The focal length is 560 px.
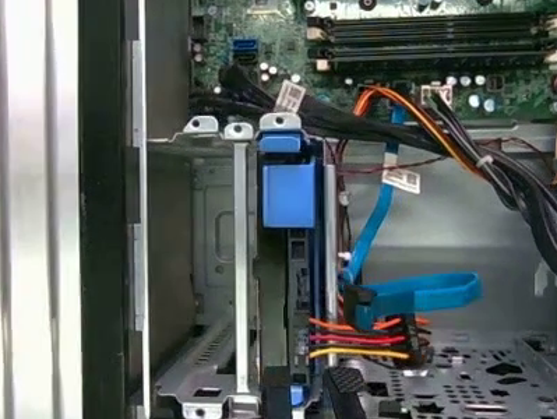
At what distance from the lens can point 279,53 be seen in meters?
0.371

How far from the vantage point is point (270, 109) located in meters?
0.312

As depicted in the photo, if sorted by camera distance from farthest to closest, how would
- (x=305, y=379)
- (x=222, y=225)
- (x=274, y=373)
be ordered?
(x=222, y=225), (x=305, y=379), (x=274, y=373)

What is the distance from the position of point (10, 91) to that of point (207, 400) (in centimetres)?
30.0

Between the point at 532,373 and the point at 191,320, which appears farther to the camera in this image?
the point at 191,320

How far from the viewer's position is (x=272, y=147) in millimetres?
230

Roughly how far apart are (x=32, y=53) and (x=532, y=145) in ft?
1.195

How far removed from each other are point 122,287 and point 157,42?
13.3 cm

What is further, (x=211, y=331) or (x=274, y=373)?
(x=211, y=331)

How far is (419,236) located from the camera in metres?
0.385

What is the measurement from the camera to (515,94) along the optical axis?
1.165 feet

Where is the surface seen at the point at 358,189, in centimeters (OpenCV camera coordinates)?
(5.5, -1.4, 38.6)

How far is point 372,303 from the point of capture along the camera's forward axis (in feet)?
0.627

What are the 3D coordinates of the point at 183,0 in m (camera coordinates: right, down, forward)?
(-0.063, -0.139, 0.360)

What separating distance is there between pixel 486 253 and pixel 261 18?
22.2cm

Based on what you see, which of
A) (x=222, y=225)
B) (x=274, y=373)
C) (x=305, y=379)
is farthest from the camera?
(x=222, y=225)

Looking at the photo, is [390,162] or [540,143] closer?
[390,162]

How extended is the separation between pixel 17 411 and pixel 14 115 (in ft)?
0.742

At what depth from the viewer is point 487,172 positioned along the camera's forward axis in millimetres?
301

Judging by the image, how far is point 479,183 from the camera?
1.240ft

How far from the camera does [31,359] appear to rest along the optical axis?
0.422 meters

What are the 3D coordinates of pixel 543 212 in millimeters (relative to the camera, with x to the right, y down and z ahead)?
(132, 2, 274)

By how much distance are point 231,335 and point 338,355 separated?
0.119 metres
